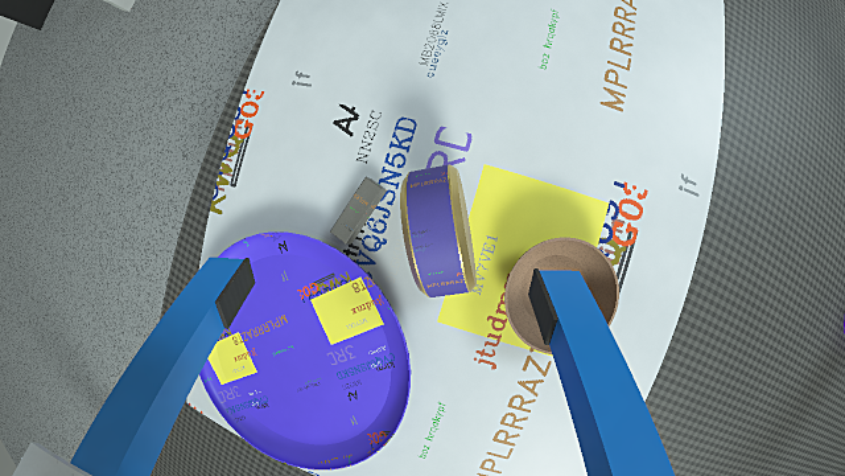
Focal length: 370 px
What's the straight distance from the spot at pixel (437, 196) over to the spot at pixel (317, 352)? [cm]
18.5
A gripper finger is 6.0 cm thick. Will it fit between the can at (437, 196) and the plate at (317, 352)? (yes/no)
no
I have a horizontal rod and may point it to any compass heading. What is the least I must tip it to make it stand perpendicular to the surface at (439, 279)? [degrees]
48
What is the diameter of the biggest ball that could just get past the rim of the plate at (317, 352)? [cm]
22.2
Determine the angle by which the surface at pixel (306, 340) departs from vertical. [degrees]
90
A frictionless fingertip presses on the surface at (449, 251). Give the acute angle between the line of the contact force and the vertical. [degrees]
17
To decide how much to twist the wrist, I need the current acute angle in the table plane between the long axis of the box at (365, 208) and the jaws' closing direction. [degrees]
57
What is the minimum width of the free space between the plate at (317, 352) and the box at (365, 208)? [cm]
0.7
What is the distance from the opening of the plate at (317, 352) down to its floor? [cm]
1.6
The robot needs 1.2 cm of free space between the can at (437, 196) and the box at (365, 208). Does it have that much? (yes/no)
yes
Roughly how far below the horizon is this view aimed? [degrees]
80
